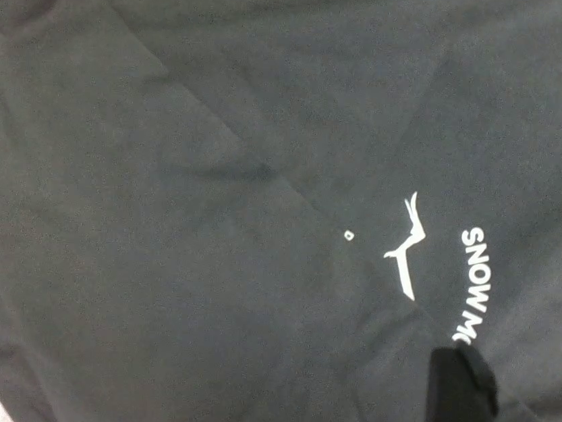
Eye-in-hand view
What's the depth to the spot at pixel (162, 360)? Use a full sentence. Answer: The distance from the camera to the spot at pixel (162, 360) is 0.291 m.
Find the depth of the spot at pixel (84, 144). Use a full sentence. Answer: The camera sees the spot at pixel (84, 144) at a depth of 0.319 m.
So how far away from us is the spot at pixel (442, 283) in this picture? Use a full sentence. Answer: From where the picture was taken, the spot at pixel (442, 283) is about 0.259 m away.
Estimate the distance from the camera to the spot at pixel (332, 89). Use a full sentence. Answer: Measured from the camera, the spot at pixel (332, 89) is 0.290 m away.
